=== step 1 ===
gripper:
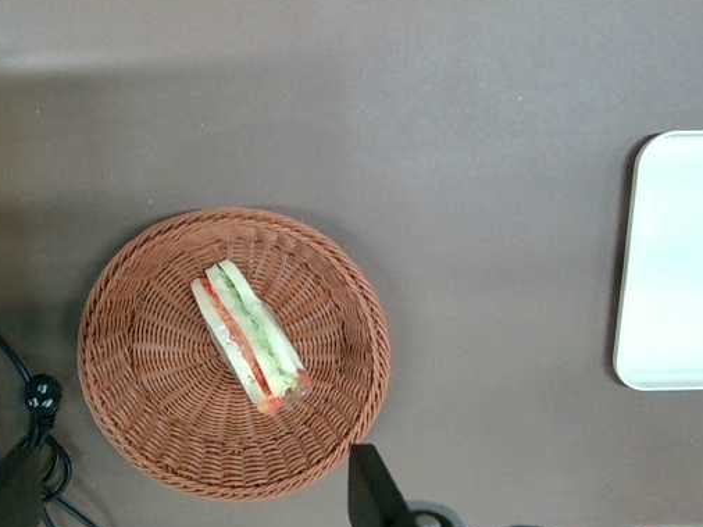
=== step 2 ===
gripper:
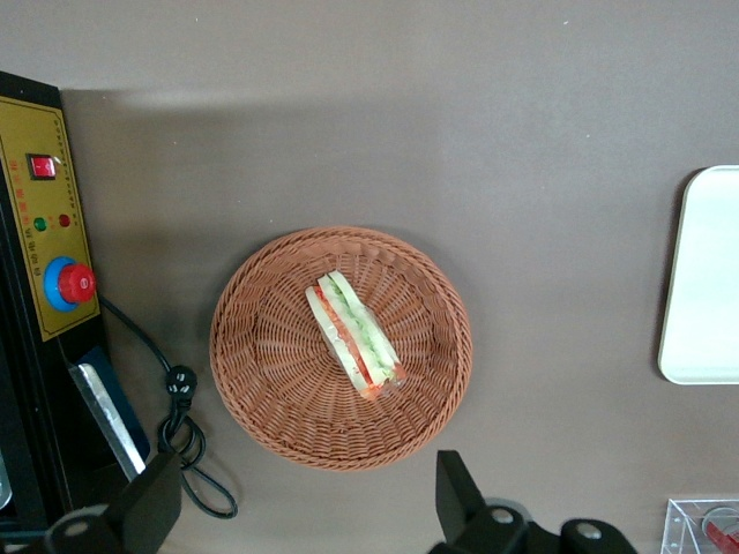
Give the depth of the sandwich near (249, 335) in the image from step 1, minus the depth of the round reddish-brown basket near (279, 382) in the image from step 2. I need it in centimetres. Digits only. -9.5
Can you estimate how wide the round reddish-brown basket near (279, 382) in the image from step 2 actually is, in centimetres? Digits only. 29.0
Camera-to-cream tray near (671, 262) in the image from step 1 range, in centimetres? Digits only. 53.7
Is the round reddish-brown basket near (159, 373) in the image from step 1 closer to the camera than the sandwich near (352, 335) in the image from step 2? nope
